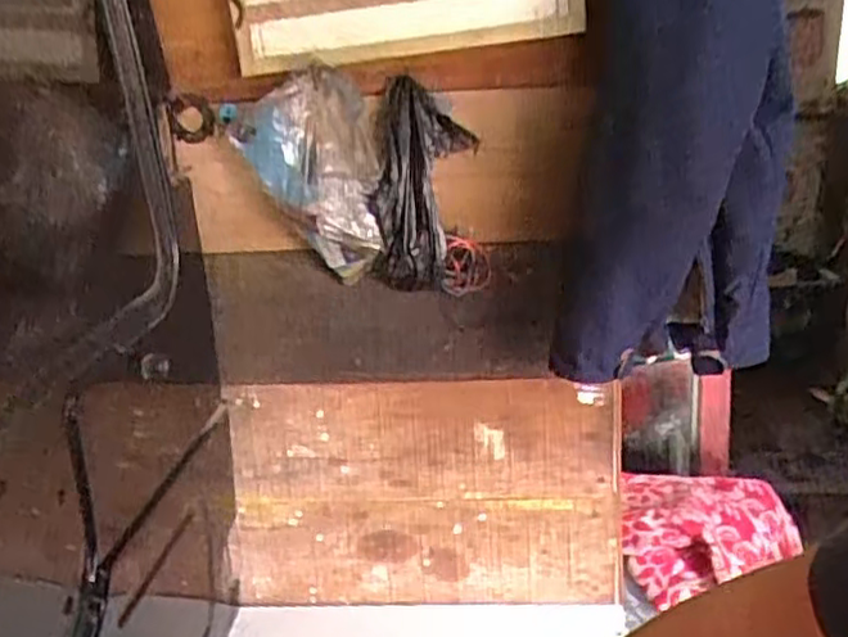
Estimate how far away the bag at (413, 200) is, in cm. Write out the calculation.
Edge pixels: (435, 96), (388, 285)
Real size: about 23.4 cm
Size in the image = sqrt((435 - 388)^2 + (285 - 96)^2) = 195 px
Focal length: about 820 px
Distance from the camera = focal length * real size / size in the image = 820 * 23.4 / 195 = 98.4 cm
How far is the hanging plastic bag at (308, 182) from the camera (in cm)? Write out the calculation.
Edge pixels: (229, 108), (357, 281)
Real size: about 25.8 cm
Size in the image = sqrt((357 - 229)^2 + (281 - 108)^2) = 215 px
Distance from the camera = focal length * real size / size in the image = 820 * 25.8 / 215 = 98.4 cm
